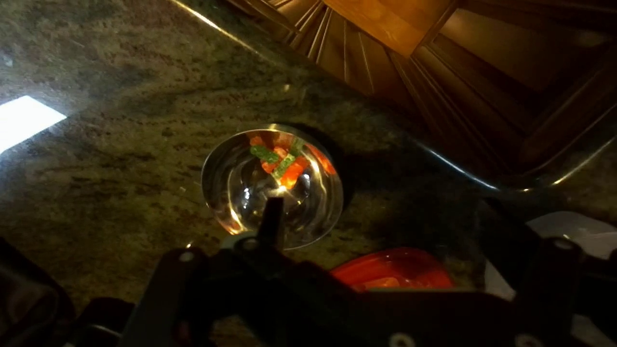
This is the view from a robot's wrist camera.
Query: Which has the lower depth value, pixel (228,59) or pixel (73,244)? Reply in plain English.
Result: Pixel (228,59) sits closer.
Query: Distance from pixel (168,306) to pixel (315,229) in m? Reply in plain English.
Result: About 0.236 m apart.
Query: Depth of pixel (72,93) from the viewer in m? Reply in plain English.
Result: The depth is 0.337 m.
Query: Depth-wise, which is further back, pixel (33,115) or pixel (168,306)? Reply in plain English.
Result: Looks like pixel (33,115).
Query: Say how far pixel (72,93) is from pixel (73,244). Measure in m. Reply in plain English.
Result: Approximately 0.202 m.
Query: If I'm looking through this camera, how far away is pixel (315,229) in m? Reply in plain English.
Result: 0.319 m from the camera.
Query: What's the z-distance of pixel (318,245) from the camera in m? Reply in plain English.
Result: The depth is 0.406 m.
